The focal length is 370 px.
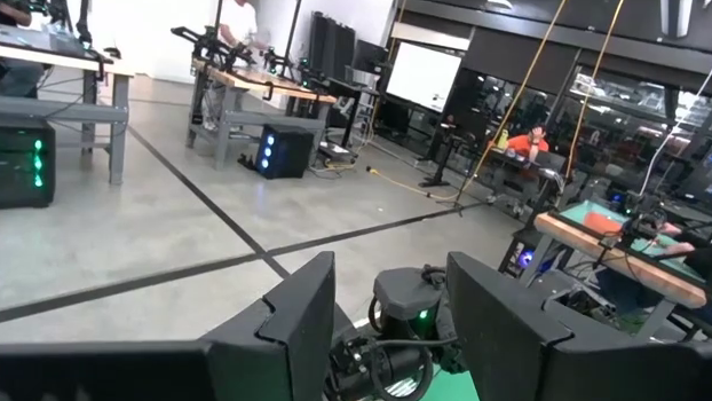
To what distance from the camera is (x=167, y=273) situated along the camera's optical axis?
1.912 metres

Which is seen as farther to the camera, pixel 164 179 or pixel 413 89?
pixel 413 89

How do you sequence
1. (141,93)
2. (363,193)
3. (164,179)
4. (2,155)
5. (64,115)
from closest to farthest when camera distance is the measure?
(2,155) < (64,115) < (164,179) < (363,193) < (141,93)

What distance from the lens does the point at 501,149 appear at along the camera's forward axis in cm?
405.7

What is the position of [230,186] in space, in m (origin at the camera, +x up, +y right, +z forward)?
(0.118, -1.038, 3.077)

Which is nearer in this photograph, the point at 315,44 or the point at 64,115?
the point at 64,115

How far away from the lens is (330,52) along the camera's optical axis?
3.991m

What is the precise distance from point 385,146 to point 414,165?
689 millimetres

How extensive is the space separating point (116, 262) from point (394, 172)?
3.396 meters

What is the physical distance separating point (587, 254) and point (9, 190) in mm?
3043

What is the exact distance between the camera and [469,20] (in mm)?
4897

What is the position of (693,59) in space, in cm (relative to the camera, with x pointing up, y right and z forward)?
(140.4, 334.9, 364.9)

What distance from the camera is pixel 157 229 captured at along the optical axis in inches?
87.72

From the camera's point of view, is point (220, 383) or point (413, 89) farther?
point (413, 89)

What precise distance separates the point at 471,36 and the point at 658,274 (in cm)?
413.9

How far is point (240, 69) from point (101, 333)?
2562 millimetres

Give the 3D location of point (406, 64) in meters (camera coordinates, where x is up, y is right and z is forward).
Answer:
(1.986, 0.747, 5.436)

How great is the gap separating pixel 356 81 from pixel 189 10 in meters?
2.067

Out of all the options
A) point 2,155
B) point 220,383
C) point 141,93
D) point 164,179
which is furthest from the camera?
point 141,93

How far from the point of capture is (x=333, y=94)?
390.4cm

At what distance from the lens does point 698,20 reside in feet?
11.819

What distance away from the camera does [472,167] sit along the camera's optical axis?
15.342 ft

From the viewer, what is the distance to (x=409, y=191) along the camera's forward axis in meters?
4.226
